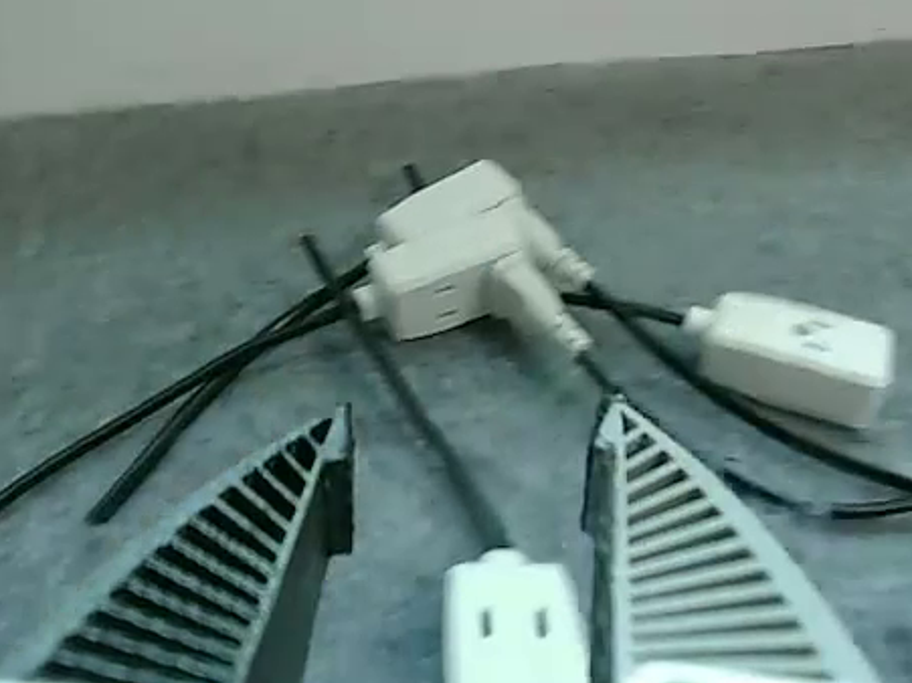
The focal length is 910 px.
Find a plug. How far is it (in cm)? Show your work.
Position in the image: (801, 358)
Endpoints: (684, 325), (890, 383)
Size in the image = sqrt((890 - 684)^2 + (383 - 325)^2) = 214 px
Physical size: about 6.9 cm
Distance from the camera = focal length * physical size / size in the image = 910 * 6.9 / 214 = 29.3 cm
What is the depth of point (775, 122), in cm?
49.6
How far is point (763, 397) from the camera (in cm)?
30.9
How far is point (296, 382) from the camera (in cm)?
33.8
